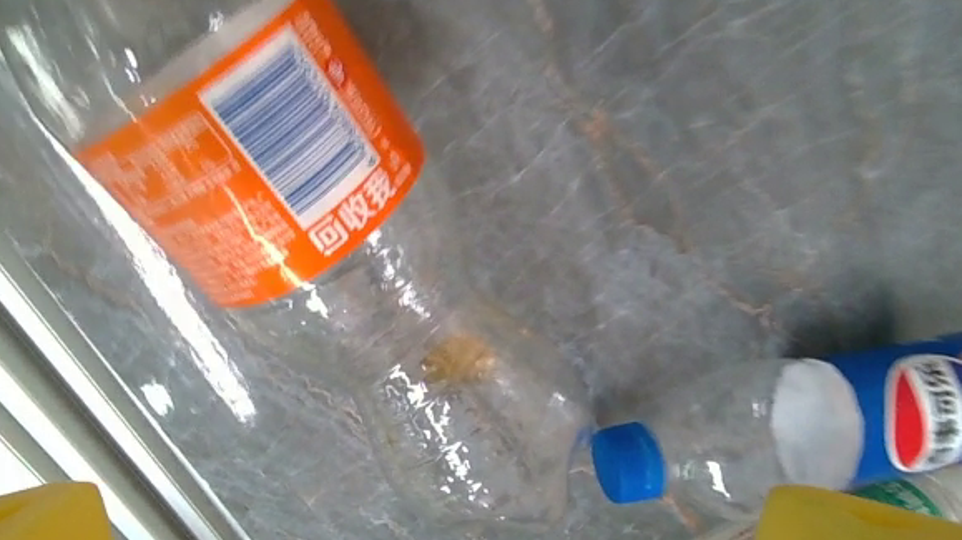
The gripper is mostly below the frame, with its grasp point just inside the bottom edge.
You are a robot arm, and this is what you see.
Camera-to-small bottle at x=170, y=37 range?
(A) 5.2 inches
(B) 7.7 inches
(A)
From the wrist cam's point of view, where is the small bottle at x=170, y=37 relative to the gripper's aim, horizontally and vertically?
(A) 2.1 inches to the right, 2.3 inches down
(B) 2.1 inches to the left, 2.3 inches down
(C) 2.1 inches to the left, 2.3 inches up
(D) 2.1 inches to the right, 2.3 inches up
(C)
